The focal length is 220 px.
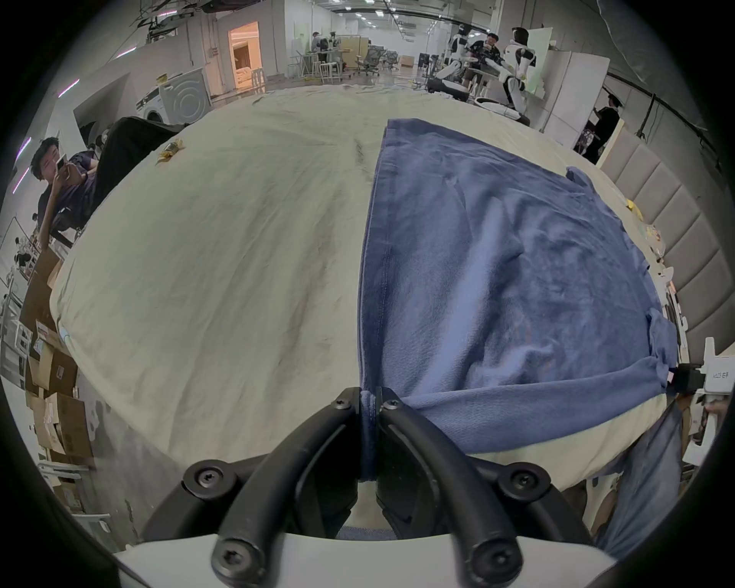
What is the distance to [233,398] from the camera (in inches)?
4.94

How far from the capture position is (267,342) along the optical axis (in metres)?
0.144

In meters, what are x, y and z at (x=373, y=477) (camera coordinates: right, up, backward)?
(0.003, -0.092, -0.084)

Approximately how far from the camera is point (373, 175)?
22.9 cm

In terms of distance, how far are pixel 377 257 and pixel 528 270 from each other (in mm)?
153

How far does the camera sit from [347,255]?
177 mm

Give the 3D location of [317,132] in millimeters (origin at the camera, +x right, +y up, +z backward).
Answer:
(-86, 277, -299)

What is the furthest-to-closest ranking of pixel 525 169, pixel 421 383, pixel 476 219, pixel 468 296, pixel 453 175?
pixel 525 169
pixel 453 175
pixel 476 219
pixel 468 296
pixel 421 383

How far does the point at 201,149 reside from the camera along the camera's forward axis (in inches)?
12.02

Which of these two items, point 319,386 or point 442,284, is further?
point 442,284

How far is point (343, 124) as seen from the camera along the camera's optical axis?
320mm

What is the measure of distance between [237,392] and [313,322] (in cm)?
7.8

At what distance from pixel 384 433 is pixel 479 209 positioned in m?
0.226

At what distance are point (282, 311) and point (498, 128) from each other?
73.9 cm

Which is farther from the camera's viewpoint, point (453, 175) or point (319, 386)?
point (453, 175)

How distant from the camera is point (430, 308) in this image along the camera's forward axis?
0.155 meters

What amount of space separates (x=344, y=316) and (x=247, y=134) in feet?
1.437

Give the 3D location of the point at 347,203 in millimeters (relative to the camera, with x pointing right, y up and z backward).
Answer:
(-21, 92, -205)

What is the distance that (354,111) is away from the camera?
0.370 meters

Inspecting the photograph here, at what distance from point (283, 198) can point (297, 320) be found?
0.139 meters

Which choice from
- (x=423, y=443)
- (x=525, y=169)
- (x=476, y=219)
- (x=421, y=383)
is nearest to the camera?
(x=423, y=443)

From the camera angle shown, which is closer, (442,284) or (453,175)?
(442,284)

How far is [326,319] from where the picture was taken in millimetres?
157
